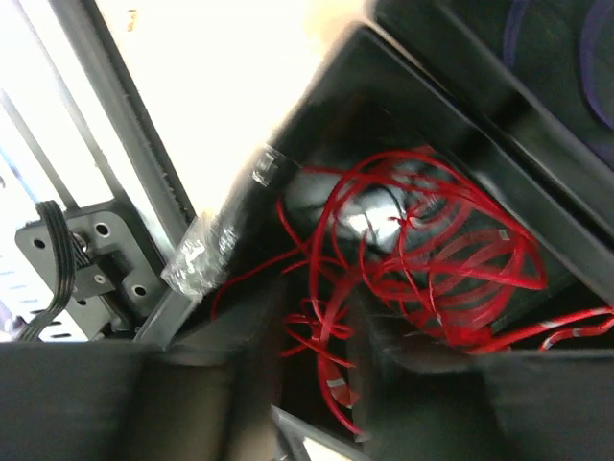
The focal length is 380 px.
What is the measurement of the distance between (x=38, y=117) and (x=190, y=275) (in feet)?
0.430

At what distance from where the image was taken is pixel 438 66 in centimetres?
6.8

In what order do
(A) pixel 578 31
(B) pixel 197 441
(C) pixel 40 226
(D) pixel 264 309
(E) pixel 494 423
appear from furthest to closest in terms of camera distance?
(C) pixel 40 226, (A) pixel 578 31, (D) pixel 264 309, (B) pixel 197 441, (E) pixel 494 423

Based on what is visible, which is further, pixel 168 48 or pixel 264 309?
pixel 168 48

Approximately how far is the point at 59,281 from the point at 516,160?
0.763 feet

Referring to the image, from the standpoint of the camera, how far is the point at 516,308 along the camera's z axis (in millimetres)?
184

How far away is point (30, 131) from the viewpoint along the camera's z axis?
0.573 ft

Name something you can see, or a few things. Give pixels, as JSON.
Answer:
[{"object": "red strand", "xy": [334, 375]}]

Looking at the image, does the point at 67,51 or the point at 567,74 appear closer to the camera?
the point at 567,74

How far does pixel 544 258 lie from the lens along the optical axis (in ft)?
0.553

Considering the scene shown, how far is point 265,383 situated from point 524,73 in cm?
13.8

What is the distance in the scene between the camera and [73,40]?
153 millimetres

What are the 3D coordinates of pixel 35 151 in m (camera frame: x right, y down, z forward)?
(-0.134, -0.039, 0.179)

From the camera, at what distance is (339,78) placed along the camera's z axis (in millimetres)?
72

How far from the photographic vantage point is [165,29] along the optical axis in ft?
0.479

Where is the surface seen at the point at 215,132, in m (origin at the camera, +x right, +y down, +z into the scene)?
(-0.042, -0.044, 0.165)

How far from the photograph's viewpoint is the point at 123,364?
0.036 m

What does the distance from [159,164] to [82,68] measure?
0.162ft
